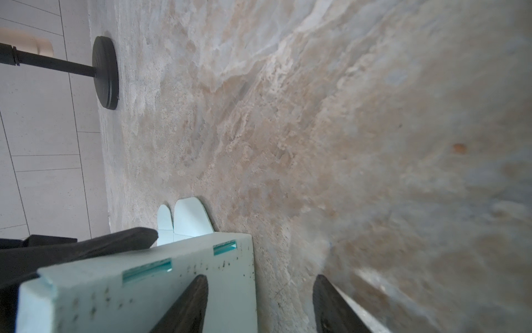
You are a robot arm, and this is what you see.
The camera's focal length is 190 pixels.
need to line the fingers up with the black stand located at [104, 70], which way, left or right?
I'm going with left.

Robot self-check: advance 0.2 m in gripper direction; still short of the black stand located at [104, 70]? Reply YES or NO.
YES

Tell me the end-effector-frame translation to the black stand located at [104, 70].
You'd move 0.256 m left, 0.101 m up and 0.306 m forward.

